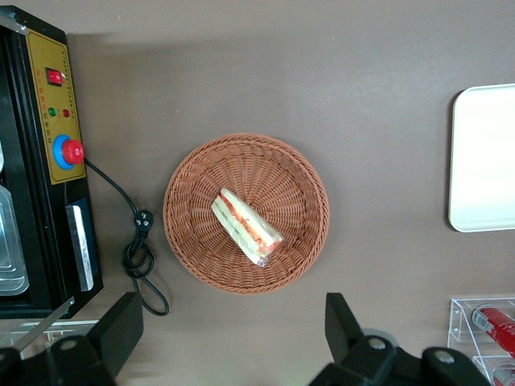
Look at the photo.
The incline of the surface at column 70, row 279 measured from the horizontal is 87°.
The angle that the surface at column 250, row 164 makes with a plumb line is 87°.
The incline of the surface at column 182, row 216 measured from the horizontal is 58°.
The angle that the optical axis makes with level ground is 79°.
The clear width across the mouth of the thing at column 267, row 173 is 273 millimeters.
